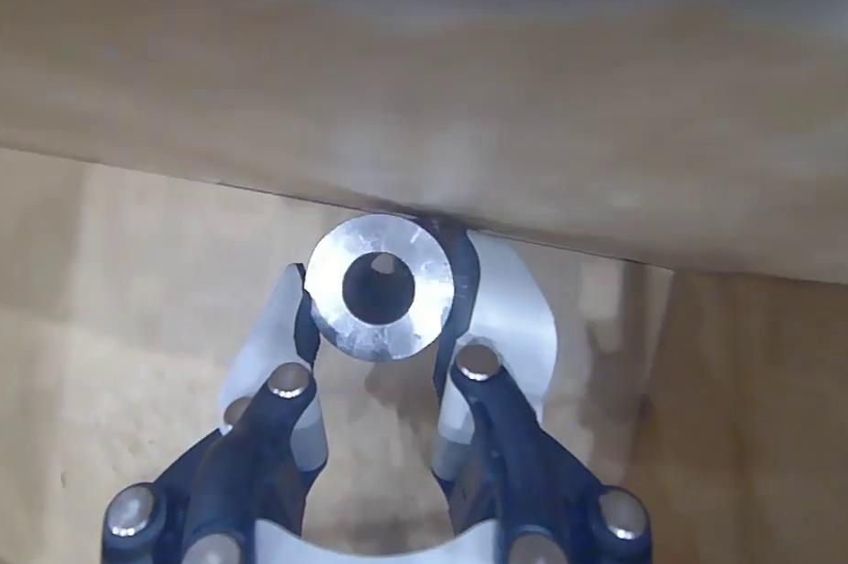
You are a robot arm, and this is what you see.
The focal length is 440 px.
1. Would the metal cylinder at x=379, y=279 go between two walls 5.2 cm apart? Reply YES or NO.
YES
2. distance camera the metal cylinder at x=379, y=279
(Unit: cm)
11.7 cm
